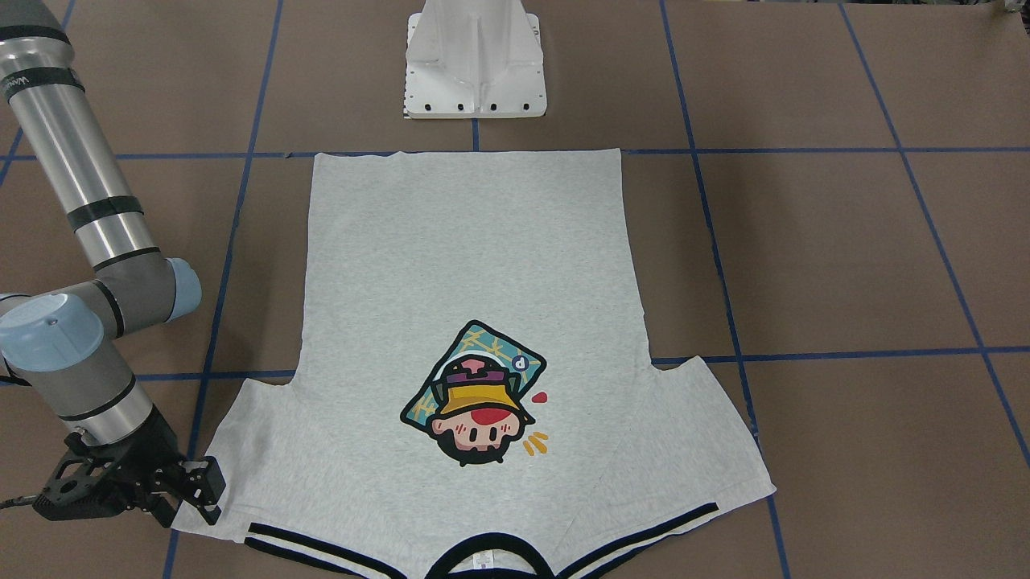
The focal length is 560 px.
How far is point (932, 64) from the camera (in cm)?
114.1
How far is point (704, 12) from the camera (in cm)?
118.6
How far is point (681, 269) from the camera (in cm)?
92.0
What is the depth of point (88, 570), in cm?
70.2
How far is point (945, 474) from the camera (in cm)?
79.2
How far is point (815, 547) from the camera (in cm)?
74.9
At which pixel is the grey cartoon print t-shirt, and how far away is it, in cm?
(475, 388), 81.6 cm
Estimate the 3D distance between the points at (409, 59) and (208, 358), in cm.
64.5
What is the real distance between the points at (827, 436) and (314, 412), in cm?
74.5
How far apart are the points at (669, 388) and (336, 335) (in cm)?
50.4
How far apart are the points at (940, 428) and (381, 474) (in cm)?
81.6
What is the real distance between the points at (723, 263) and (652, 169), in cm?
21.7
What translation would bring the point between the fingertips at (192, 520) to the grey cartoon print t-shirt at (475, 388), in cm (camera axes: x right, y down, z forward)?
35.4, -15.1, 10.4
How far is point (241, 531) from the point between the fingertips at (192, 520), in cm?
6.2
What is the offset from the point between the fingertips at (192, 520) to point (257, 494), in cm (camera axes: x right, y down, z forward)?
6.7, -2.0, 3.6
